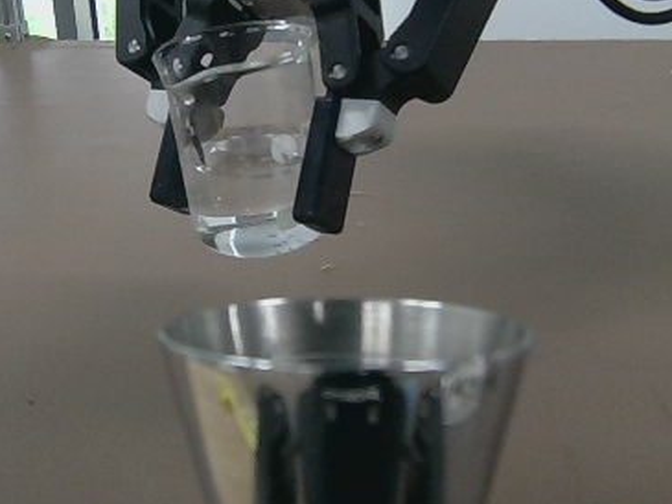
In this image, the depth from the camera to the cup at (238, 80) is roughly 26.0 centimeters.
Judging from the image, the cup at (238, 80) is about 7.6 centimeters long.
